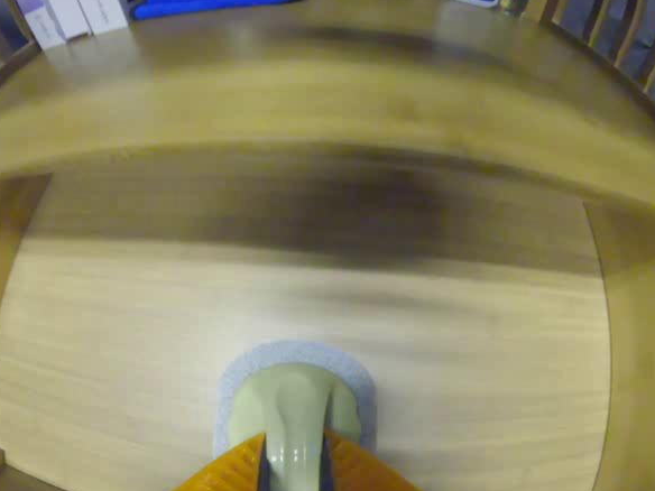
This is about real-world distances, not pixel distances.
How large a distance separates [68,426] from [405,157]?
0.815ft

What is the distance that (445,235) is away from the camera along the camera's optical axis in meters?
0.23

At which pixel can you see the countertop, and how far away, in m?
[301,98], 0.140 m

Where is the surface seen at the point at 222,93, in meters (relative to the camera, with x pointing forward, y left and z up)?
(0.142, 0.044, 0.079)

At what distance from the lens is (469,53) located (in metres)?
0.18

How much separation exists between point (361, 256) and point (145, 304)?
0.14 m

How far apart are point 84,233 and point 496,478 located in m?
0.33

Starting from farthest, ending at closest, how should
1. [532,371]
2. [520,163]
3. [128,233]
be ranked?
[128,233], [532,371], [520,163]

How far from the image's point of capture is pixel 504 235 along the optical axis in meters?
0.23

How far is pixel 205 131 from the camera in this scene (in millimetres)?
128

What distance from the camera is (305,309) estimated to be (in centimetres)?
20.0

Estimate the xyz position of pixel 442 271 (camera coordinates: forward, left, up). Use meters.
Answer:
(0.215, -0.071, -0.017)

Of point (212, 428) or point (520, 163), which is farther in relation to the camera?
point (212, 428)

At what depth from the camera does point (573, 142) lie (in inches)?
5.65

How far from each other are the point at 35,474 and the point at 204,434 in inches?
5.72

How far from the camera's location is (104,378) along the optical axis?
171 mm

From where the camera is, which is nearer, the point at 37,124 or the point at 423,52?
the point at 37,124

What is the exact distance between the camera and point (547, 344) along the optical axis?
19.4cm

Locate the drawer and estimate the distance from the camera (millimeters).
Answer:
(289, 333), 191 millimeters
